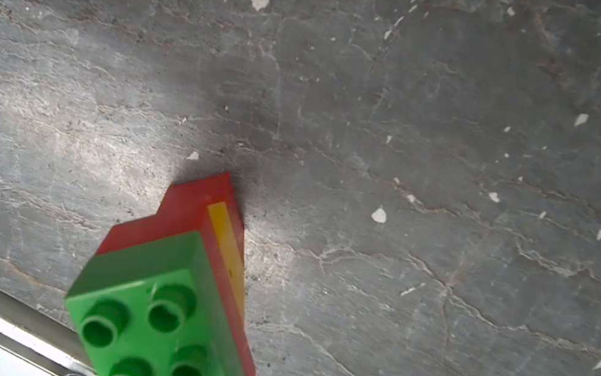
Q1. Of the two, the green brick at (170, 354) and the point at (333, 85), which one is farther back?
A1. The point at (333, 85).

Q2. Hey, which is nearer the camera, the point at (396, 357) or the point at (574, 93)?
A2. The point at (574, 93).

Q3. Compute the depth of the point at (19, 270) in camera coordinates.
A3. 20.2 centimeters.

Q4. What's the camera depth reading for the point at (414, 238)?
A4. 22.3 centimeters.

Q5. Tell me the distance from the camera to the point at (325, 317).
A5. 23.3 centimeters.

Q6. Can you tell how far the point at (234, 81) is from the camera?
A6. 18.7 centimeters.

